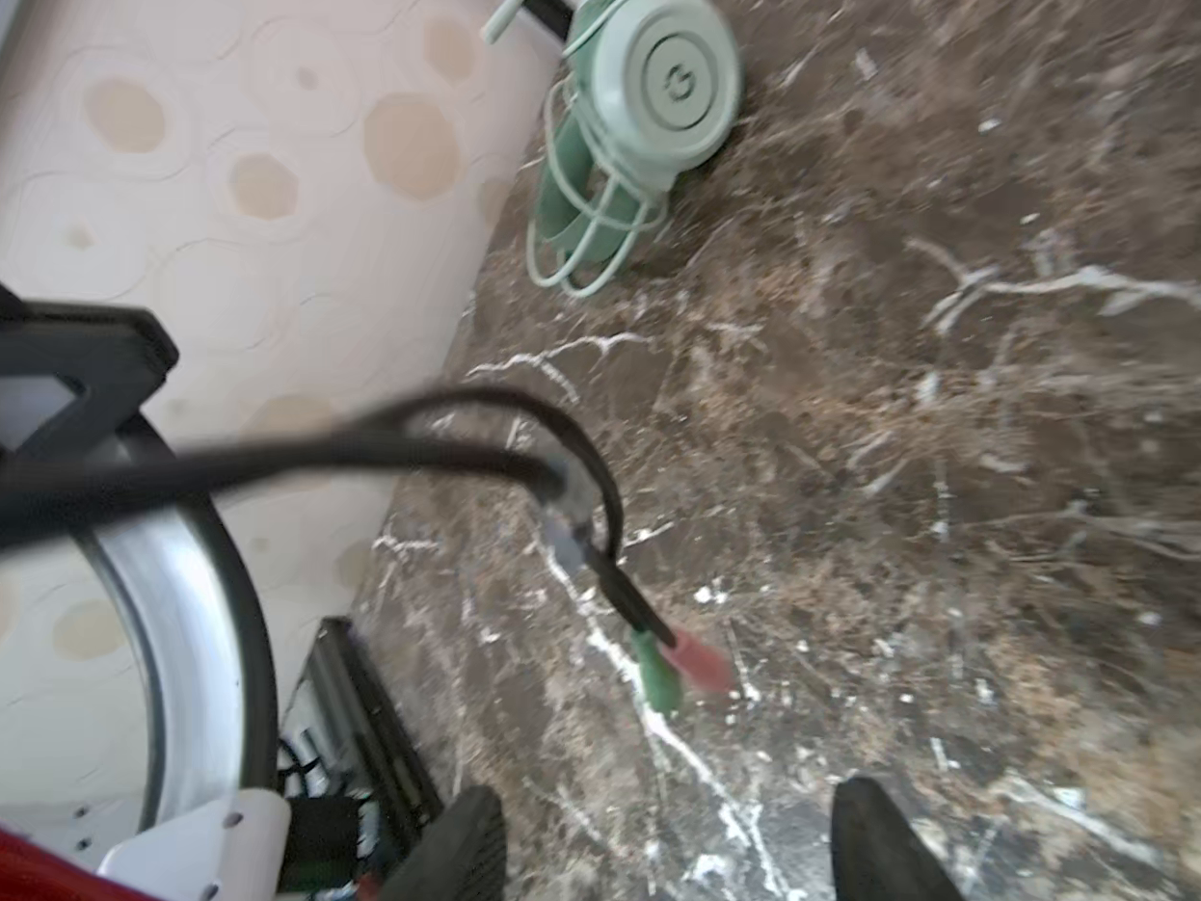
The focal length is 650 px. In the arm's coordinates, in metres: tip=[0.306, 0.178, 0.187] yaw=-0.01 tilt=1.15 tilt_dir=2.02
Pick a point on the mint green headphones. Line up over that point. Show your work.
Mint green headphones: at (647, 97)
Going straight down, the gripper lands at: (1051, 812)
Error right in the image ~ -0.115 m
Error up in the image ~ 0.373 m
Image right, in the arm's axes = (cos(yaw), sin(yaw)) = (cos(-0.01), sin(-0.01)) = (1.000, -0.010)
Image up, in the arm's axes = (-sin(yaw), cos(yaw)) = (0.010, 1.000)
Move = error right * image right + error up * image up = -0.115 * (1.000, -0.010) + 0.373 * (0.010, 1.000) = (-0.111, 0.374) m
Goal = tip + move = (0.306, 0.178) + (-0.111, 0.374) = (0.195, 0.552) m
Distance to move = sqrt((-0.111)**2 + 0.374**2) = 0.390 m
Lined up to begin with (within 0.02 m)? 0.390 >= 0.02, so no
